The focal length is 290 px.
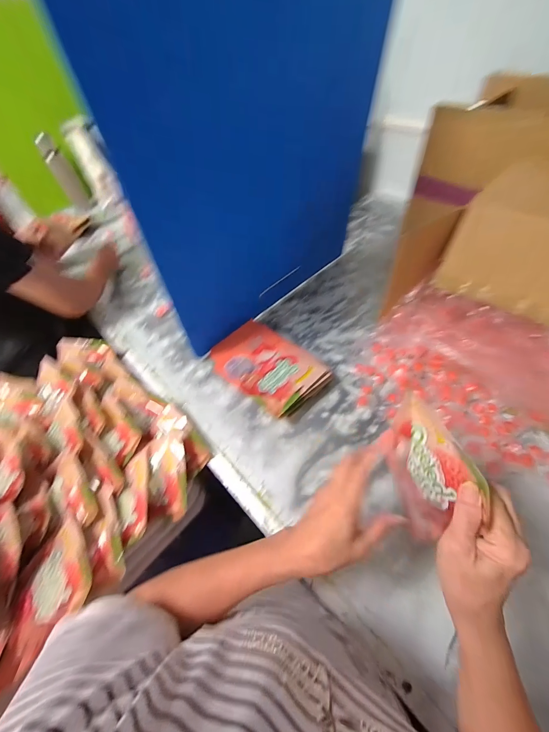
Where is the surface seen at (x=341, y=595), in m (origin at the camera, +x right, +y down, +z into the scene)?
(0.101, 0.345, 0.430)

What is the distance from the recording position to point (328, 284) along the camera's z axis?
2.861ft

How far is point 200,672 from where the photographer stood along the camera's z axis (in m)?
0.212

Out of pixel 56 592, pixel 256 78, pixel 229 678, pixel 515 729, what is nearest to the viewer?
pixel 229 678

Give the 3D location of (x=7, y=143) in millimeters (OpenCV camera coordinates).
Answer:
(-1015, -846, 1086)

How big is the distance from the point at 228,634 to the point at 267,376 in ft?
1.433

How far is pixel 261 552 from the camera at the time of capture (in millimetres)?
325

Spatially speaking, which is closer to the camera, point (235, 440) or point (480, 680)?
point (480, 680)

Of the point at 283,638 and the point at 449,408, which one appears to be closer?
the point at 283,638

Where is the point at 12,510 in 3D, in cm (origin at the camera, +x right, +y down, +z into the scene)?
(-47.0, 25.9, 51.3)

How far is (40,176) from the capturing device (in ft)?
4.030

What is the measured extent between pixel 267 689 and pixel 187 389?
0.548 meters

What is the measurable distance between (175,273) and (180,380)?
0.828ft

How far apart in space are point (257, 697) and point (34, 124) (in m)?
1.768

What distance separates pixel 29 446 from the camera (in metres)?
0.609

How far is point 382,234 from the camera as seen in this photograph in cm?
101.9

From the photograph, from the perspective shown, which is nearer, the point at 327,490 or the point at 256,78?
the point at 327,490

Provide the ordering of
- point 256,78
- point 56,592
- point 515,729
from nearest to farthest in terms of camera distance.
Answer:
point 515,729 → point 56,592 → point 256,78

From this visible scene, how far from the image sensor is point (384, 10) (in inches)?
20.15

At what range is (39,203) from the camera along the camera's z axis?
127.1 centimetres

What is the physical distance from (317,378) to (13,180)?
4.937 ft

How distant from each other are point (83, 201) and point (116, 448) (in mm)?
1425

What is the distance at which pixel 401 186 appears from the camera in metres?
1.149
